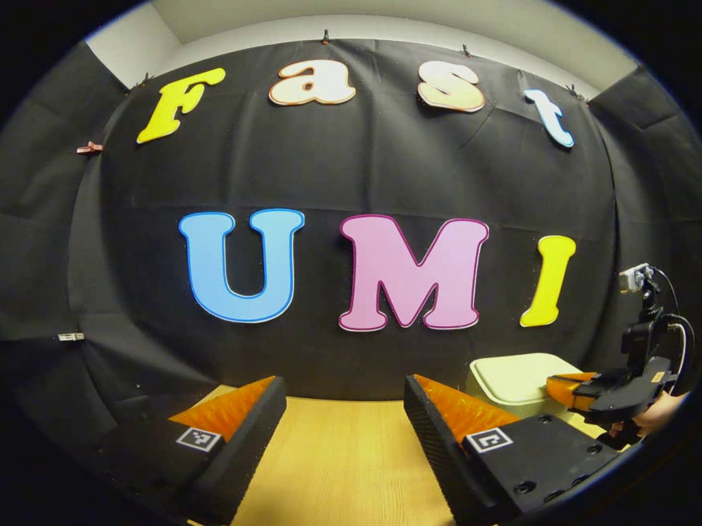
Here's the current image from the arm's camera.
**Question:** Is the surface at (489,272) farther from the camera than the surface at (380,401), or is it the other way around?
[a] the surface at (380,401)
[b] the surface at (489,272)
**Answer:** [a] the surface at (380,401)

**Question:** I'd like to know which is nearer the camera: the surface at (495,394) or the surface at (191,268).
[a] the surface at (495,394)
[b] the surface at (191,268)
**Answer:** [a] the surface at (495,394)

**Question:** The surface at (388,354) is further than the surface at (213,427) by how much?
[a] 89.7 centimeters
[b] 54.4 centimeters
**Answer:** [b] 54.4 centimeters

**Question:** How far does the surface at (483,118) lie from the point of view of this shot?
[a] 383.8 centimeters
[b] 200.7 centimeters
[c] 54.9 centimeters
[d] 104.9 centimeters
**Answer:** [c] 54.9 centimeters

**Question:** Taking depth into account, what's the distance between the surface at (489,272) and the surface at (495,394)?
[a] 23.2 centimeters
[b] 56.7 centimeters
[c] 36.3 centimeters
[d] 88.7 centimeters
**Answer:** [c] 36.3 centimeters

**Question:** What's the as-the-crow-flies distance from the surface at (191,268) to the surface at (388,354)?
[a] 56.4 centimeters
[b] 19.2 centimeters
[c] 39.3 centimeters
[d] 27.5 centimeters
**Answer:** [a] 56.4 centimeters

